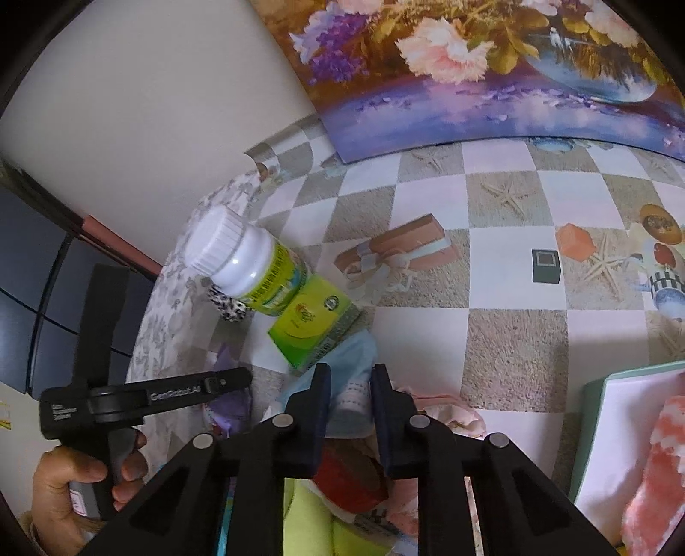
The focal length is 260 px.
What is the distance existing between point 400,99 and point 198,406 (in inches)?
15.28

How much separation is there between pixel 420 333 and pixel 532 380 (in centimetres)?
7.8

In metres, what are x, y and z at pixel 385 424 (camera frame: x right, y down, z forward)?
(0.012, 0.039, 0.077)

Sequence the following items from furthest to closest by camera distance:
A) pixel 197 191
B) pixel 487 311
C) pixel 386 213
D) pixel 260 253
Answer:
pixel 197 191 > pixel 386 213 > pixel 260 253 > pixel 487 311

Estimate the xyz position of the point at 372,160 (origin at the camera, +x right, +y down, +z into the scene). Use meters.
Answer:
(0.028, -0.158, 0.263)

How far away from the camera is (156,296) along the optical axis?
461 mm

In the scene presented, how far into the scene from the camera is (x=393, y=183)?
0.230m

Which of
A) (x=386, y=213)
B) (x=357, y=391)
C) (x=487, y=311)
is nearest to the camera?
(x=357, y=391)

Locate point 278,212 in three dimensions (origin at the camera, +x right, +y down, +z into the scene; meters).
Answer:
(-0.087, -0.114, 0.314)

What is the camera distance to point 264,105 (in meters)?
0.322

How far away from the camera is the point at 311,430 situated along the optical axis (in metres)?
0.074

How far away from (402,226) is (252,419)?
20.8 centimetres

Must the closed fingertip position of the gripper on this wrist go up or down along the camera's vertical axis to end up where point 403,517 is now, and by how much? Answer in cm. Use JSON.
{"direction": "down", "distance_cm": 7.8}

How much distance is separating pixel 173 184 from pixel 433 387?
2.501 feet

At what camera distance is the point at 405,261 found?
0.191m

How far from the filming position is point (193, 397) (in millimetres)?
133

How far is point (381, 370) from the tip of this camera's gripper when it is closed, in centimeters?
2.5

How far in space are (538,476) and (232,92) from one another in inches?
20.67

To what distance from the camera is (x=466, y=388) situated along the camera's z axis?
0.444 feet

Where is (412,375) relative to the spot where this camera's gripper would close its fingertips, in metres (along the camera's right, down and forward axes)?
(0.039, 0.009, 0.026)

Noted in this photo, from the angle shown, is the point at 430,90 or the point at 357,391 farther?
the point at 430,90

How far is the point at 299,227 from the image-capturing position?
27.5 cm

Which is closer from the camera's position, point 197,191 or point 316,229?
point 316,229

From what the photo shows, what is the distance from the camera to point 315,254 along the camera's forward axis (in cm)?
24.3

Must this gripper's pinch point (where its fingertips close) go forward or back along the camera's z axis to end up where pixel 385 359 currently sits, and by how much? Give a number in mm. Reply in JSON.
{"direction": "forward", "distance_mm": 40}

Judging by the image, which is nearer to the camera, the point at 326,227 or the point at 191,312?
the point at 326,227

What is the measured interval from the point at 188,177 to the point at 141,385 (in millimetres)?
613
